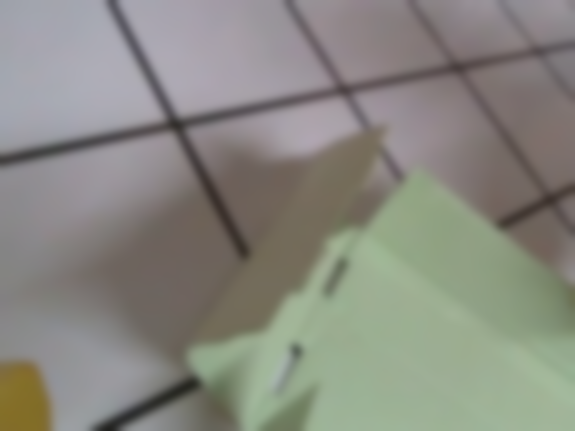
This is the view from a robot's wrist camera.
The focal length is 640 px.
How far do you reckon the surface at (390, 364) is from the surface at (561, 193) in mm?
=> roughly 183 mm
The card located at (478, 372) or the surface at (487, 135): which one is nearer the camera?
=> the card located at (478, 372)
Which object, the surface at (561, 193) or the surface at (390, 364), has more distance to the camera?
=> the surface at (561, 193)
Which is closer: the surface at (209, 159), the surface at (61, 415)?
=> the surface at (61, 415)
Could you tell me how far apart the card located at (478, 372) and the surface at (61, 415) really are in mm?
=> roughly 170 mm
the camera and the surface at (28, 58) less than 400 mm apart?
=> yes
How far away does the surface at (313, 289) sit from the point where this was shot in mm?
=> roughly 254 mm
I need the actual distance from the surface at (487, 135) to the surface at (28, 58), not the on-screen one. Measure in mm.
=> roughly 249 mm
